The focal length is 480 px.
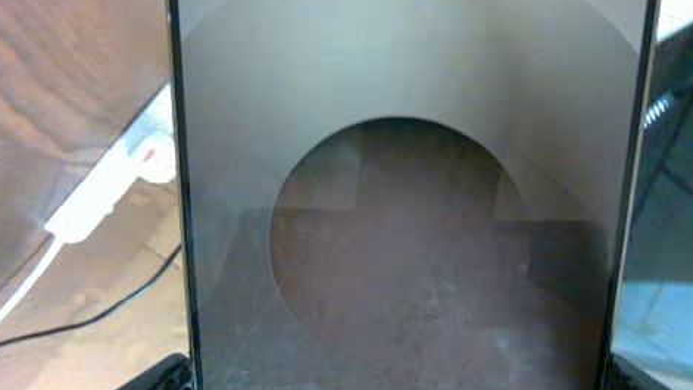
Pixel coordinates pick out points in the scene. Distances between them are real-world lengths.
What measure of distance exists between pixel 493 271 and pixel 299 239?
1.38 inches

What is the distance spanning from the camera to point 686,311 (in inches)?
57.71

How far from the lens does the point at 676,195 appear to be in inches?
68.89

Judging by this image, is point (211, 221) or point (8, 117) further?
point (8, 117)

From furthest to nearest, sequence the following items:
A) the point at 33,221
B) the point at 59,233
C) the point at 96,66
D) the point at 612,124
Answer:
the point at 59,233 > the point at 33,221 > the point at 96,66 > the point at 612,124

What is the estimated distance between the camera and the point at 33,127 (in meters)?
0.41

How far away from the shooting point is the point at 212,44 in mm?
80

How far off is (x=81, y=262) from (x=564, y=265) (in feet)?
2.51

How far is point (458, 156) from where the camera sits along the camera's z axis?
80mm

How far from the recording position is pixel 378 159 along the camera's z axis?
82 millimetres

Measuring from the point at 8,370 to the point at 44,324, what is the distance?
80 mm

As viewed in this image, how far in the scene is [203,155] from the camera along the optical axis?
8.4 cm

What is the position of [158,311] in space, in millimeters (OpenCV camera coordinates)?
(-377, 236, 998)

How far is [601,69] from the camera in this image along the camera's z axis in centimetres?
7.4

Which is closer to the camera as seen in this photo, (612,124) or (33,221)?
(612,124)

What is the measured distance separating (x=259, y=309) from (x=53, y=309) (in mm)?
789

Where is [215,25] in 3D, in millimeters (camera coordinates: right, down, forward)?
(-21, -27, 80)

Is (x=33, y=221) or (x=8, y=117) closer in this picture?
(x=8, y=117)

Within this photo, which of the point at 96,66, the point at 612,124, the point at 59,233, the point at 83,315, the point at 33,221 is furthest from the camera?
the point at 83,315

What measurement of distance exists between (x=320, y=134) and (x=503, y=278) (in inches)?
1.63

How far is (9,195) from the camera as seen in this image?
1.454 ft

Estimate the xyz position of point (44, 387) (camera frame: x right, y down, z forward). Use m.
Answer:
(-0.551, 0.355, 0.919)

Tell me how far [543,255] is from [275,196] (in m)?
0.05
